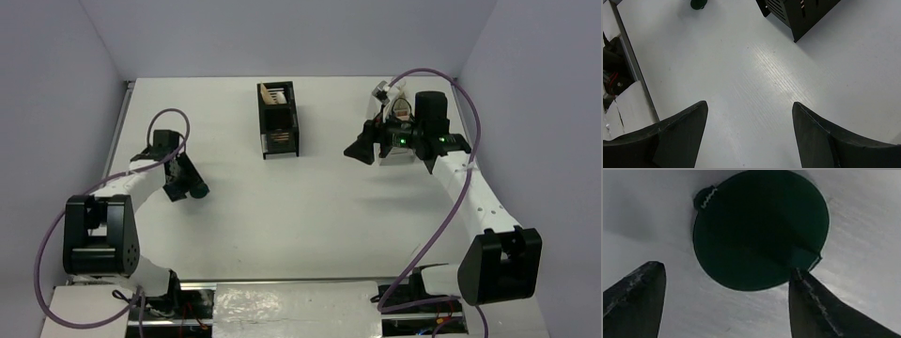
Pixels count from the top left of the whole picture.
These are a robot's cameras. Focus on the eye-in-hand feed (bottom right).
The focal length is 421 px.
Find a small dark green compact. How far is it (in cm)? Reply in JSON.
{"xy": [762, 228], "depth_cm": 15.9}
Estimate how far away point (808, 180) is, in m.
0.155
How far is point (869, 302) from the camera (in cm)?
19.3
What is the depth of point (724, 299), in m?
0.178
